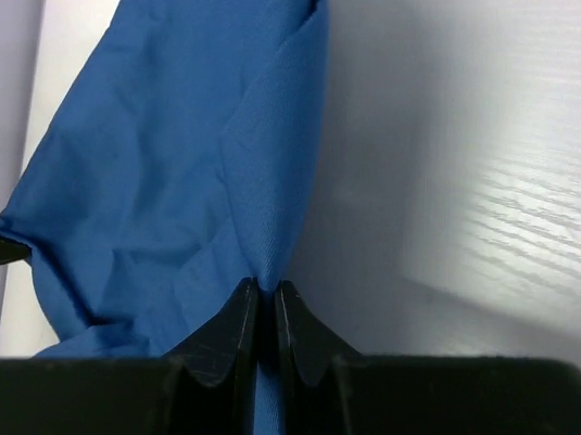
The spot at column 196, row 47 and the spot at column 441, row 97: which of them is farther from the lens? spot at column 196, row 47
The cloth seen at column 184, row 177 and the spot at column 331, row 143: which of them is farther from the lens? cloth seen at column 184, row 177
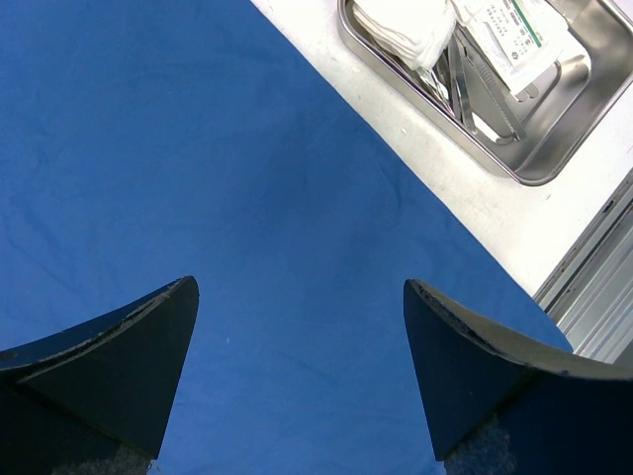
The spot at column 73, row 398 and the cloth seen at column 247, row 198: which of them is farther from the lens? cloth seen at column 247, row 198
